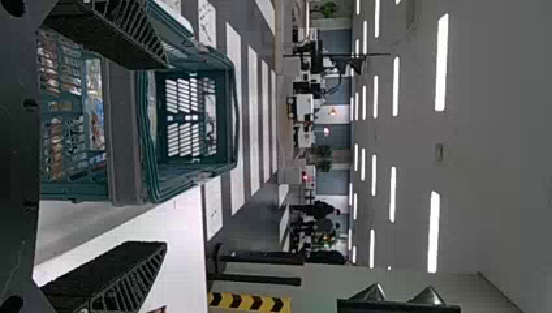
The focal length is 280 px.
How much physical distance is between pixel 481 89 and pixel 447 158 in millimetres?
1077

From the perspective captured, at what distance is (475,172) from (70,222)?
3.587 metres

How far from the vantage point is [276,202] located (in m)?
6.676

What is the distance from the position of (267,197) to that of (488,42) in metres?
4.113

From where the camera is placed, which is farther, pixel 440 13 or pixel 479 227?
pixel 440 13

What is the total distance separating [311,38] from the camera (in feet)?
29.167

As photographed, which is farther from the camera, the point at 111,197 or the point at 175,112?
the point at 175,112

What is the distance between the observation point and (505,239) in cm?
252.9

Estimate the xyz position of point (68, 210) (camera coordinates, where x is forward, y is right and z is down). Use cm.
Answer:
(37.3, -27.7, 7.4)

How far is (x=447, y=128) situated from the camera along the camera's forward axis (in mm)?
3730

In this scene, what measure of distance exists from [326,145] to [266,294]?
1040.9cm

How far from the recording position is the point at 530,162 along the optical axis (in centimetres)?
222.9

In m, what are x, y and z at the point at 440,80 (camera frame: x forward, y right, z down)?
(3.870, 2.272, -1.036)

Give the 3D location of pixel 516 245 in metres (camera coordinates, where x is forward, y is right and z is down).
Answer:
(2.390, 2.051, 0.774)

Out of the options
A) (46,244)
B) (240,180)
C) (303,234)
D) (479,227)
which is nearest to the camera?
(46,244)

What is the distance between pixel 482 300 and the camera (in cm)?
245.5

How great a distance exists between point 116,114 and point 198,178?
0.519 feet

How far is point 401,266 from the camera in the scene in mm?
5611

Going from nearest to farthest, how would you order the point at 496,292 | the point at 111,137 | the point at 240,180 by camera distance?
1. the point at 111,137
2. the point at 496,292
3. the point at 240,180

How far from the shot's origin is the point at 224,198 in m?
3.161

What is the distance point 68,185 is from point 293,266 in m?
3.171

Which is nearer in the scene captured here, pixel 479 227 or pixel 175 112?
pixel 175 112

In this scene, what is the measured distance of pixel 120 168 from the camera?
26.7 cm
